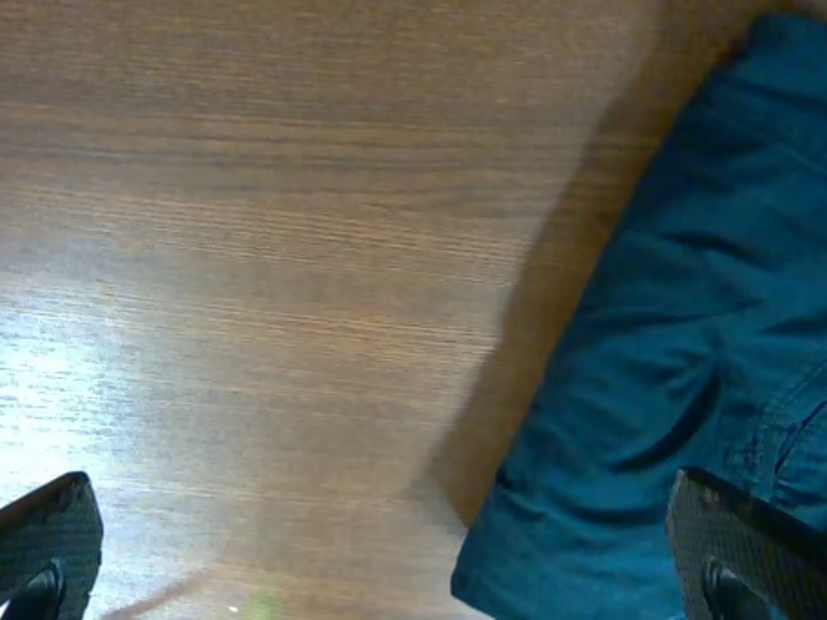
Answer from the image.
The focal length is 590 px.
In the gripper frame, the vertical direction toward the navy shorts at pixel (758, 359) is down.
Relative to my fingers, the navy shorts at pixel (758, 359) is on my right.
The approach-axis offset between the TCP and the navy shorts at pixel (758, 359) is 14 centimeters.
